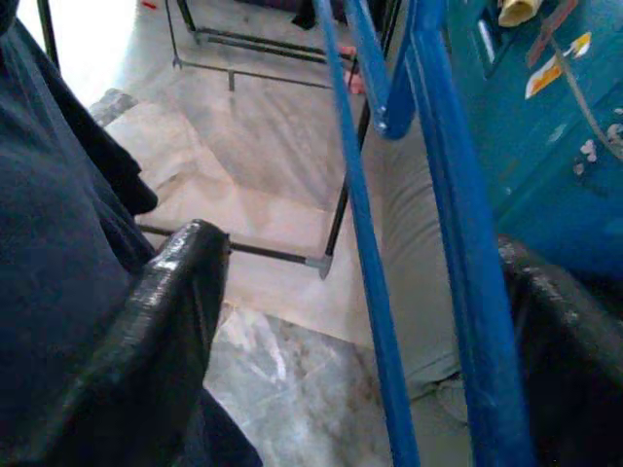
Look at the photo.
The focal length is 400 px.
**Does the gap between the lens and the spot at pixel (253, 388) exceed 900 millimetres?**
no

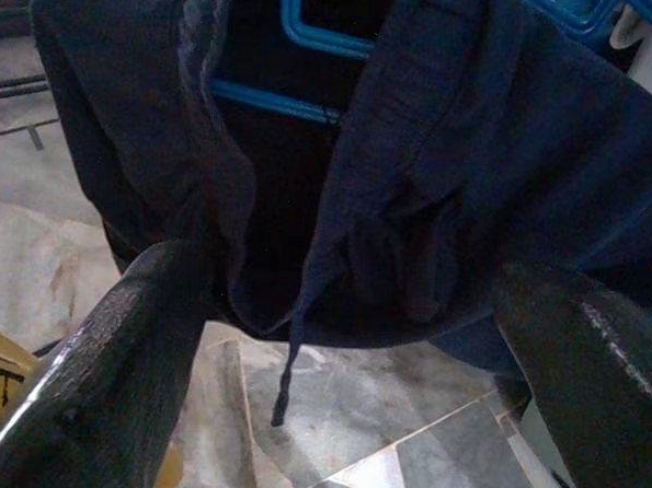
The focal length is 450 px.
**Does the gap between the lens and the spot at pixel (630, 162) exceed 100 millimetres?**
yes

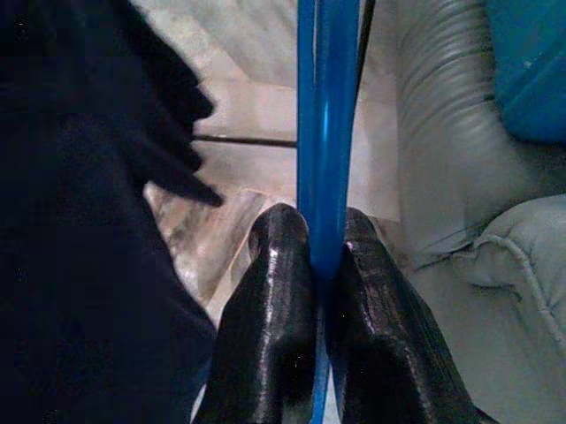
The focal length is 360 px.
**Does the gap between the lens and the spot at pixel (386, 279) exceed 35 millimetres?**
yes

